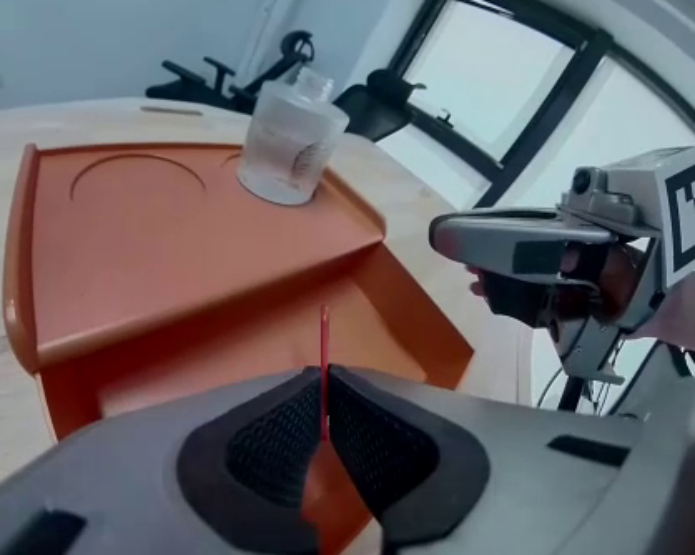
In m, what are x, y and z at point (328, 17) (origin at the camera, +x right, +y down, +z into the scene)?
(-0.062, -1.508, 1.013)

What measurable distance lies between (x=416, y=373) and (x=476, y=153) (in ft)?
4.19

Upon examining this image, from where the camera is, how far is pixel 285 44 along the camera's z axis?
2.834 ft

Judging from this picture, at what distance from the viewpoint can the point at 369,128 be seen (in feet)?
3.11

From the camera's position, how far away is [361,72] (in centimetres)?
110.6

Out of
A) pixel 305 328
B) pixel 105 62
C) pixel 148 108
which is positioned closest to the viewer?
pixel 305 328

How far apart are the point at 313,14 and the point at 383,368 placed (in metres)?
1.89

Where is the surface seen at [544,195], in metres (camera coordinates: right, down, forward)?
(0.974, -0.367, 1.046)

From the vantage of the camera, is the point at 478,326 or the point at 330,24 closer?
the point at 478,326

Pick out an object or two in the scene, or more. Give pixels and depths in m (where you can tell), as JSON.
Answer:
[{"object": "orange box", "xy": [157, 241], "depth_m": 0.100}, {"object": "clear bottle", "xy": [290, 147]}]

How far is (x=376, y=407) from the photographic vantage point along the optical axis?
0.08 metres

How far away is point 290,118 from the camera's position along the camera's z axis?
131mm

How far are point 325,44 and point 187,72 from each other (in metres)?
0.81

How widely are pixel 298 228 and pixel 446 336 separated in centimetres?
15.1

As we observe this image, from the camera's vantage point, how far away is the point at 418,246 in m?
0.42

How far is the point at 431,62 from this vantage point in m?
1.11

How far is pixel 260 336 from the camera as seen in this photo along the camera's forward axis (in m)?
0.17

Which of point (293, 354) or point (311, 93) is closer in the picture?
point (311, 93)
